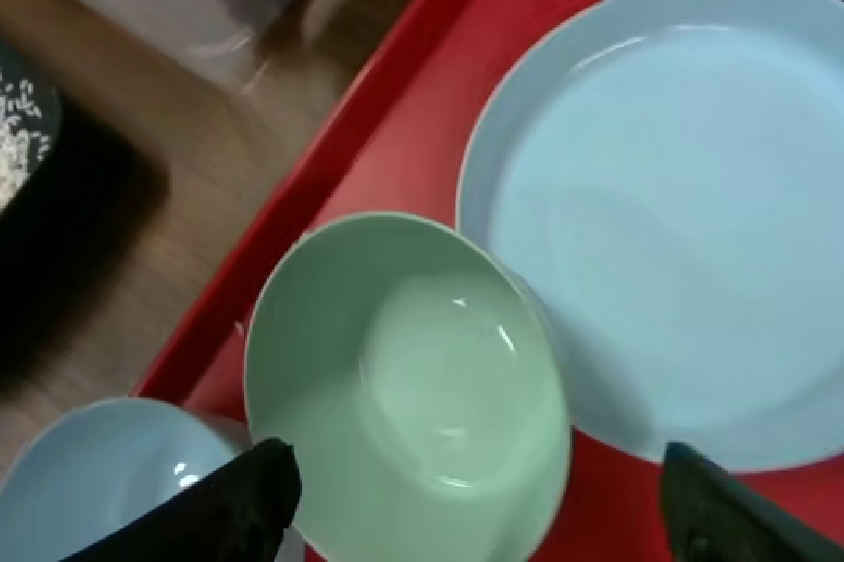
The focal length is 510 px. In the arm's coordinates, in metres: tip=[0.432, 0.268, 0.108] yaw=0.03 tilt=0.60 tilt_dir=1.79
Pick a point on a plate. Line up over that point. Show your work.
Plate: at (713, 219)
Going straight down, the gripper lands at: (507, 409)
Error right in the picture: about 0.082 m
Error up in the picture: about 0.077 m
Picture right, in the arm's axes = (cos(yaw), sin(yaw)) = (cos(0.03), sin(0.03)) = (1.000, 0.030)
Picture up, in the arm's axes = (-sin(yaw), cos(yaw)) = (-0.030, 1.000)
Move = error right * picture right + error up * picture up = 0.082 * (1.000, 0.030) + 0.077 * (-0.030, 1.000) = (0.080, 0.079) m
Target = tip + move = (0.432, 0.268) + (0.080, 0.079) = (0.512, 0.347) m
Distance to move = sqrt(0.080^2 + 0.079^2) = 0.112 m
Lined up to begin with (within 0.02 m)? 0.112 >= 0.02, so no
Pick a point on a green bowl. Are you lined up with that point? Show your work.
Green bowl: at (410, 389)
Going straight down, the gripper lands at: (507, 409)
Error right in the picture: about -0.041 m
Error up in the picture: about 0.007 m
Picture right, in the arm's axes = (cos(yaw), sin(yaw)) = (cos(0.03), sin(0.03)) = (1.000, 0.030)
Picture up, in the arm's axes = (-sin(yaw), cos(yaw)) = (-0.030, 1.000)
Move = error right * picture right + error up * picture up = -0.041 * (1.000, 0.030) + 0.007 * (-0.030, 1.000) = (-0.041, 0.006) m
Target = tip + move = (0.432, 0.268) + (-0.041, 0.006) = (0.391, 0.274) m
Distance to move = sqrt((-0.041)^2 + 0.006^2) = 0.041 m
Lined up (within 0.02 m)? 0.041 >= 0.02, so no
